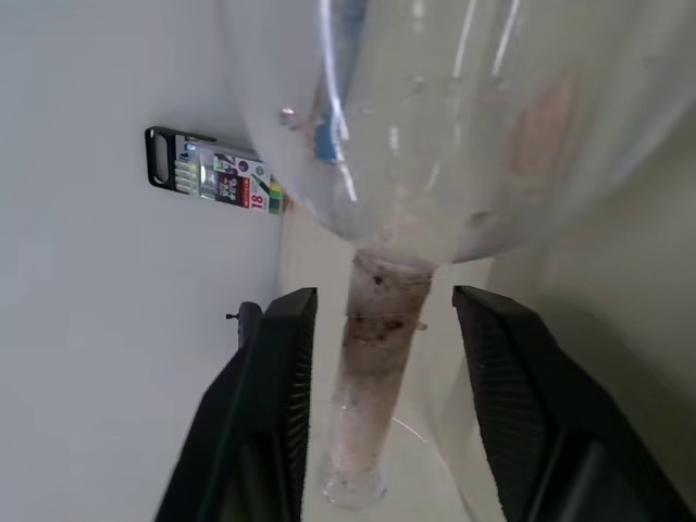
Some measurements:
1. Find the depth of the stem at <381, 358>.
0.098 meters, roughly.
2. Estimate how far from the lens pixel <536, 288> is.
Roughly 0.087 meters.
3. Please tell me the depth of pixel <146, 135> as seen from the camera.
Approximately 0.541 meters.
4. Which is at a greater distance from the camera, pixel <578, 307> or pixel <132, 151>?
Pixel <132, 151> is deeper.
5. What depth does the camera see pixel <296, 338> at?
The camera is 0.070 meters from pixel <296, 338>.
6. What is the depth value of pixel <568, 49>?
Around 0.064 meters.
7. Pixel <496, 338> is how far from the camera?
Maybe 0.072 meters.
